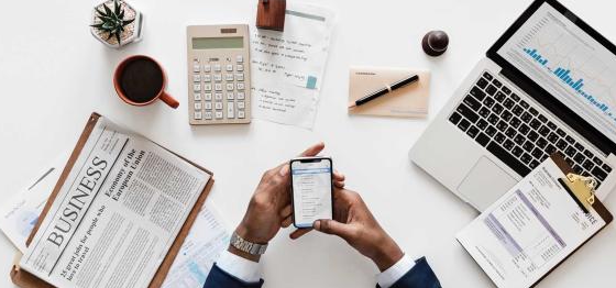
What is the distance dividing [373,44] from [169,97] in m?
0.41

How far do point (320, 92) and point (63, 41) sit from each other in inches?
20.8

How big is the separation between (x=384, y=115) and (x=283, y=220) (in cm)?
29

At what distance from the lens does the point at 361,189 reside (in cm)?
101

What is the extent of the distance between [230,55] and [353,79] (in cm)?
25

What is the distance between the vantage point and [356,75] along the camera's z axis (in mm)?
1002

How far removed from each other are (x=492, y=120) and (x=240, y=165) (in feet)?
1.67

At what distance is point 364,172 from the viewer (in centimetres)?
101

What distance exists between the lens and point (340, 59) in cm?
101

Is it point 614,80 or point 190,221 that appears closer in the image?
point 614,80

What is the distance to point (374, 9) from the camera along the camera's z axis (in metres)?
1.01

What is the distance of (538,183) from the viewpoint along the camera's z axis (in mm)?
956

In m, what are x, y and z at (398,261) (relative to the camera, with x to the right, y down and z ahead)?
(0.17, 0.23, 0.96)

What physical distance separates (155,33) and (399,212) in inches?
24.1

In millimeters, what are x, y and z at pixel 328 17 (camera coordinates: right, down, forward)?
(41, -257, 1004)

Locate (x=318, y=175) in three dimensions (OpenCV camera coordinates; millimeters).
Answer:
(20, 59, 937)

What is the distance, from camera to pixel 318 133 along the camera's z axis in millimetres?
1010

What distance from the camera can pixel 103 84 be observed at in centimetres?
101

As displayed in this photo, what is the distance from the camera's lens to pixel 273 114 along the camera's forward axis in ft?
3.32
